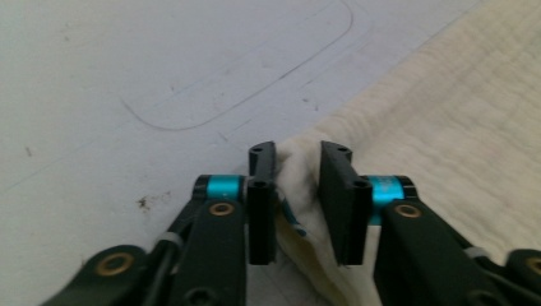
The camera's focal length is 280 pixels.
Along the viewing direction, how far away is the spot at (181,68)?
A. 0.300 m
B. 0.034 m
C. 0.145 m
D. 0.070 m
C

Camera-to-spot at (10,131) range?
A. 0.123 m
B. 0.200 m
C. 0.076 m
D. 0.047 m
A

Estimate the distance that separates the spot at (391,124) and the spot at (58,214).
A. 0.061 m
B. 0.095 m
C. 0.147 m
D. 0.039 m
C

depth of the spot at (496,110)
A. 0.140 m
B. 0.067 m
A

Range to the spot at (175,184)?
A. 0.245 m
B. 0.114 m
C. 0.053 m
B

